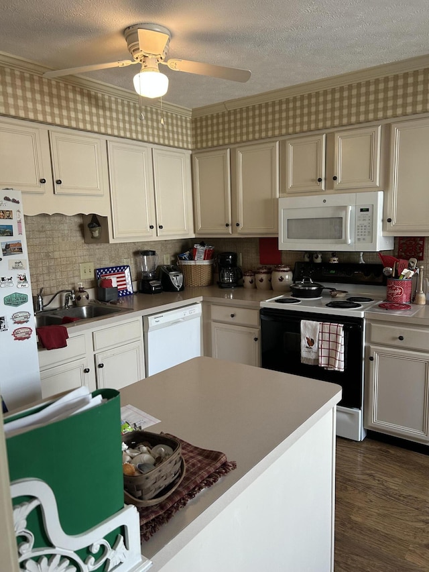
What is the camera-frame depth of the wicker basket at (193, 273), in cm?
393.8
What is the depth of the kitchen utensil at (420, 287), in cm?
290.0
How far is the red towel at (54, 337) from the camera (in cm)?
240.8
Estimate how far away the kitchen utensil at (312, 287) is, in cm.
321.7
